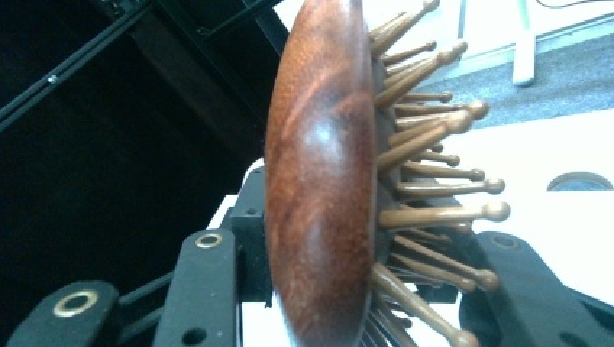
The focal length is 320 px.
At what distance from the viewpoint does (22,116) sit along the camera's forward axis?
0.920 meters

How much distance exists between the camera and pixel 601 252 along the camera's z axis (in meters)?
0.249

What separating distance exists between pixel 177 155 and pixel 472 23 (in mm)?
1422

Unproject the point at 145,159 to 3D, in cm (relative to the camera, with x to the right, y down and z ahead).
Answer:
(-62.3, -5.2, 121.4)

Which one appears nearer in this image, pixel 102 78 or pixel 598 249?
pixel 598 249

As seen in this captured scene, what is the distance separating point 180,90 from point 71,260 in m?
0.742

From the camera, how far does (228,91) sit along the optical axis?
1.451 m

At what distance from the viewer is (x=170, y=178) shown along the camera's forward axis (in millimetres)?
1295

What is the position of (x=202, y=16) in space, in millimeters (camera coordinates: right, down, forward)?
(-424, -637, 1271)

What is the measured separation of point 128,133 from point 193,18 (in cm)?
54.1

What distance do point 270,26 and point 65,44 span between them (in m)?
0.712

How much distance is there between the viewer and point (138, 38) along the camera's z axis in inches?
46.45

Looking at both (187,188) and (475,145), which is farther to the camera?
(187,188)

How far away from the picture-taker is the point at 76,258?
105.1cm

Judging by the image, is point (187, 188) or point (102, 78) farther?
point (187, 188)

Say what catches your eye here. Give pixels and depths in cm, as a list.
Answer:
- brush [319,180]: 5.3 cm

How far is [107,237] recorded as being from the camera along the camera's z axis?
44.08 inches

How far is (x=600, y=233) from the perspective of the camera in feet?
0.843
